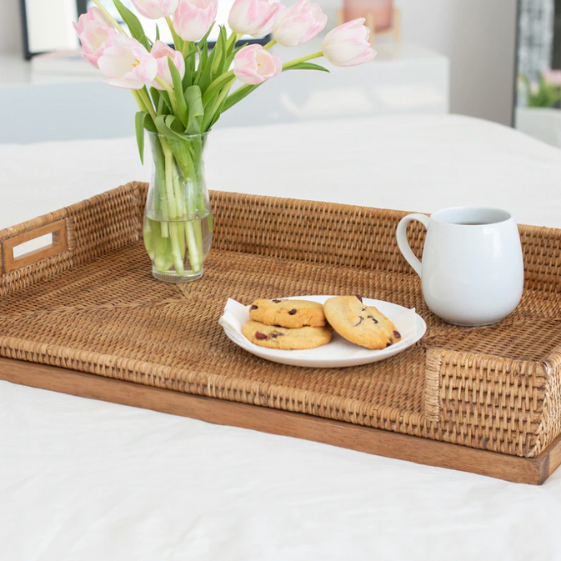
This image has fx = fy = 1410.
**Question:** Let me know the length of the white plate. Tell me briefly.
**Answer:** I'd put the white plate at 0.161 metres.

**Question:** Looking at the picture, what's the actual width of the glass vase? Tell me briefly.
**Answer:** Somewhere near 0.063 metres.

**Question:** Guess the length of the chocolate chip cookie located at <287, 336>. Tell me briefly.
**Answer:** Probably 0.075 metres.

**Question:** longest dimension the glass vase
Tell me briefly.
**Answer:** Approximately 0.140 metres.

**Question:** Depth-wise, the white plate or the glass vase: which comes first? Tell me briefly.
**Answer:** Going with the white plate.

